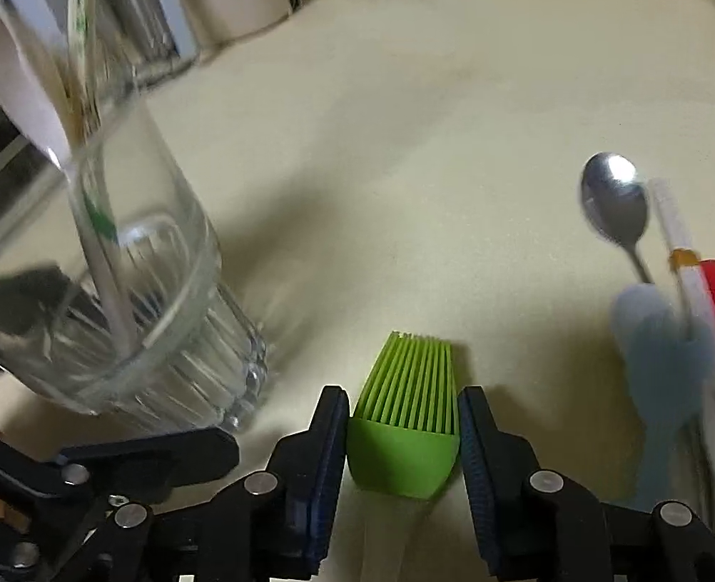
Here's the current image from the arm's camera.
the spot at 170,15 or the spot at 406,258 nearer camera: the spot at 406,258
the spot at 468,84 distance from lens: 9.8 inches
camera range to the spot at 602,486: 4.0 inches
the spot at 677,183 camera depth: 6.1 inches
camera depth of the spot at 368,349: 6.0 inches
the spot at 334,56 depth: 13.1 inches
